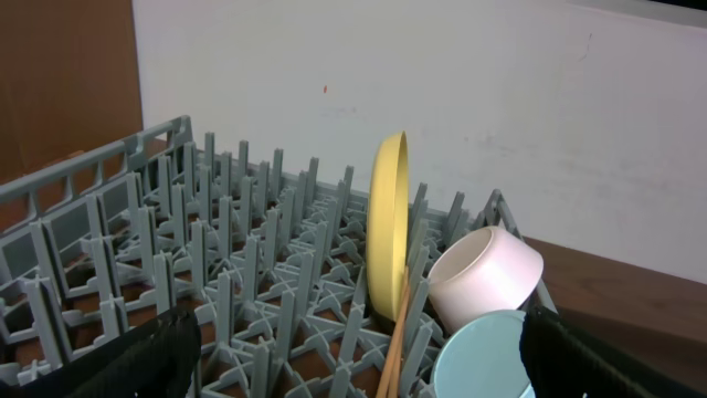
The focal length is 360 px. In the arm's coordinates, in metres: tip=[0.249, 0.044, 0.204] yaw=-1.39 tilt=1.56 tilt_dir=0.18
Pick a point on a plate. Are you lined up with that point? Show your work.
Plate: at (388, 226)
Going straight down, the gripper lands: below the picture
Offset right in the picture ≈ 0.037 m
Offset up in the picture ≈ 0.165 m
Picture right, in the arm's axes = (cos(yaw), sin(yaw)) = (cos(-1.39), sin(-1.39)) = (0.180, -0.984)
Picture up, in the arm's axes = (-sin(yaw), cos(yaw)) = (0.984, 0.180)
Move = offset right * picture right + offset up * picture up = 0.037 * (0.180, -0.984) + 0.165 * (0.984, 0.180) = (0.169, -0.007) m
Goal = tip + move = (0.249, 0.044) + (0.169, -0.007) = (0.418, 0.037) m
Length of the move = sqrt(0.169^2 + (-0.007)^2) = 0.169 m
Lined up (within 0.02 m)? 0.169 >= 0.02, so no
